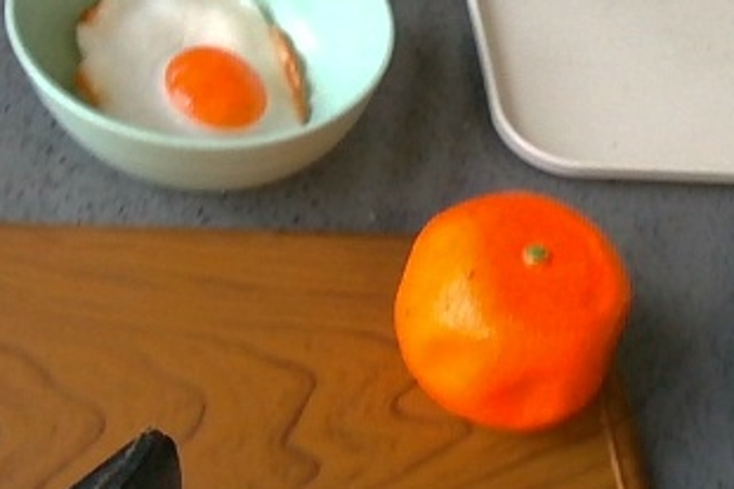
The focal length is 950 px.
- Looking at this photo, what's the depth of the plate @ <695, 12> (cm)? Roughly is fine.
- approximately 48cm
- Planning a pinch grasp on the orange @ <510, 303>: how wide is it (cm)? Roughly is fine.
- approximately 7cm
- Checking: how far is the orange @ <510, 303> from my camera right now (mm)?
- approximately 267mm
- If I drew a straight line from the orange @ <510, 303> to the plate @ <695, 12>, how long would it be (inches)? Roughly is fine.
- approximately 11in
